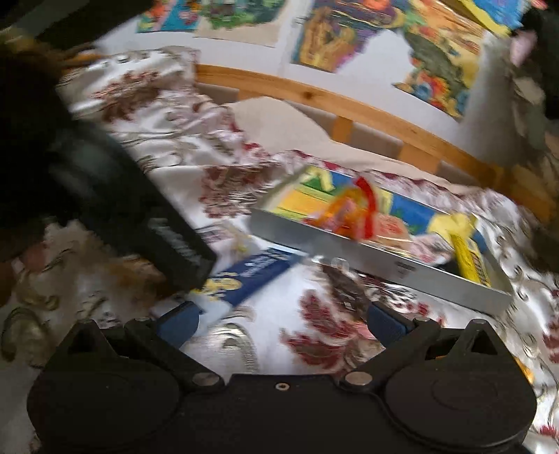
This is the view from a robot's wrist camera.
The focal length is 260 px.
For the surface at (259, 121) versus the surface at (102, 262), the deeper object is the surface at (259, 121).
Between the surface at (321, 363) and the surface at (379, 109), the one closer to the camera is the surface at (321, 363).
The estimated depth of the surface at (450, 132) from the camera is 57.9 centimetres.
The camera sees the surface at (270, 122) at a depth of 53.2 centimetres.
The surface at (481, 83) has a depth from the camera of 48.1 centimetres.
